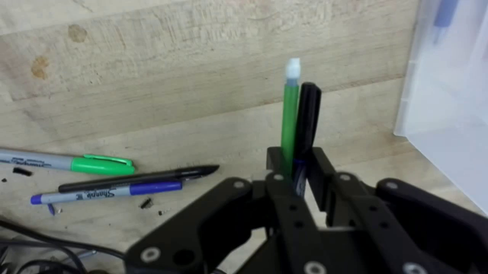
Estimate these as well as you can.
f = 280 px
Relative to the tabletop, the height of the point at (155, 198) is 0.0 centimeters.
